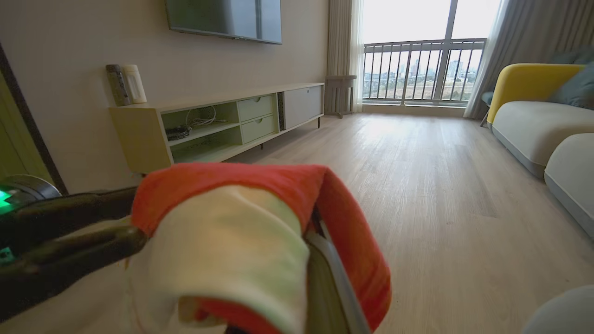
Can you tell how far pixel 550,178 is from the camera?
[A] 0.3 metres [B] 1.1 metres [C] 0.6 metres [D] 0.2 metres
B
I want to know how far pixel 517,26 is from the camera.
[A] 5.1 metres [B] 2.4 metres
B
the depth at pixel 487,85?
[A] 2.7 metres [B] 1.3 metres
A
Is pixel 324,23 nearer the camera than pixel 111,138 is?
[A] Yes [B] No
B
how far pixel 111,138 from pixel 324,23
[A] 2.9 metres [B] 1.9 metres [C] 1.2 metres
A
What distance is there between pixel 550,178 and pixel 517,26?
[A] 10.3 metres [B] 21.3 metres [C] 2.4 metres [D] 5.0 metres
C
How much distance separates the camera from pixel 444,181?
[A] 2.4 metres [B] 1.4 metres
B
